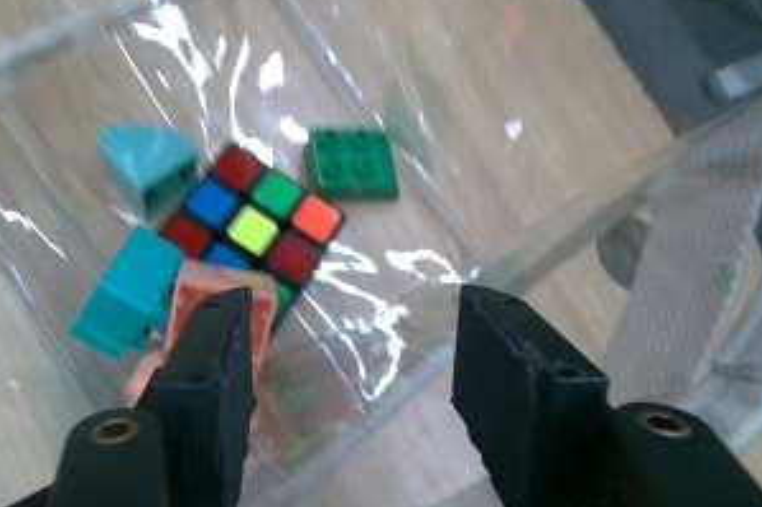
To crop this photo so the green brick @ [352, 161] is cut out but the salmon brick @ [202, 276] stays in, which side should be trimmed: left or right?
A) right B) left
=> A
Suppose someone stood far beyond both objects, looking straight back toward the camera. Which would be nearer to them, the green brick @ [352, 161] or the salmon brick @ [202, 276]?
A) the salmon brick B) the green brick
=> B
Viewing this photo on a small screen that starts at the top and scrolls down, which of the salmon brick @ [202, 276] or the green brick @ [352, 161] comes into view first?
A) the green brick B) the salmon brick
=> A
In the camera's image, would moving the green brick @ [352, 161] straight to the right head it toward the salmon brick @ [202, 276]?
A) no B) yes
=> A
